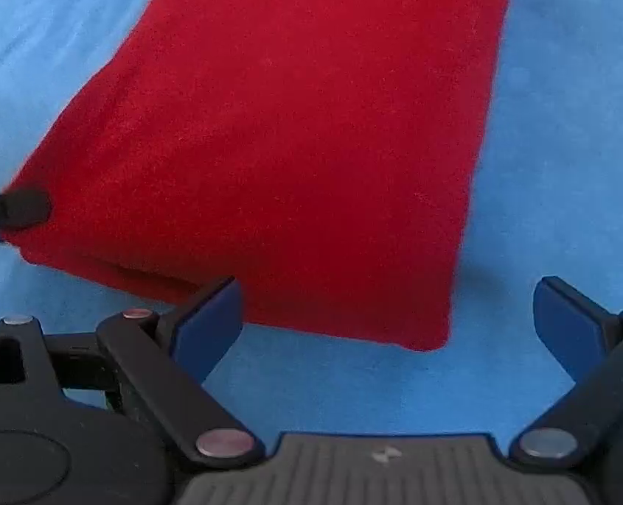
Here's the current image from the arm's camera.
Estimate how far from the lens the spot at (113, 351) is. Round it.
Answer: The distance from the camera to the spot at (113, 351) is 9 cm.
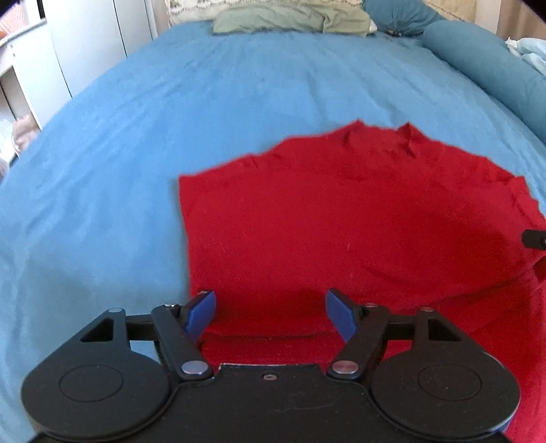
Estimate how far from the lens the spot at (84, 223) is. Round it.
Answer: The distance from the camera to the spot at (84, 223) is 21 cm.
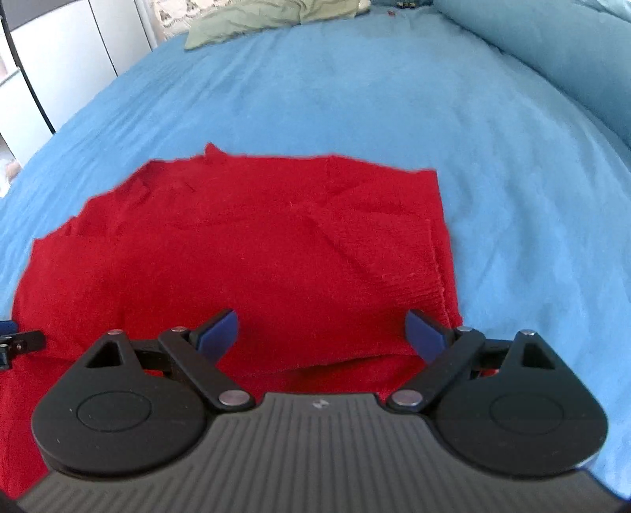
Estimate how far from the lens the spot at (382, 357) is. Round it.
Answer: The distance from the camera to the spot at (382, 357) is 14 cm.
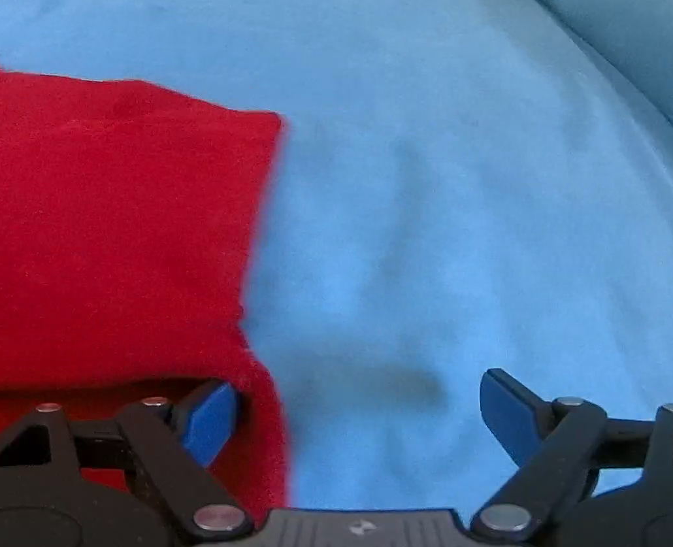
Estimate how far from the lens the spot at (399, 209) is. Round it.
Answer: The distance from the camera to the spot at (399, 209) is 23 cm.
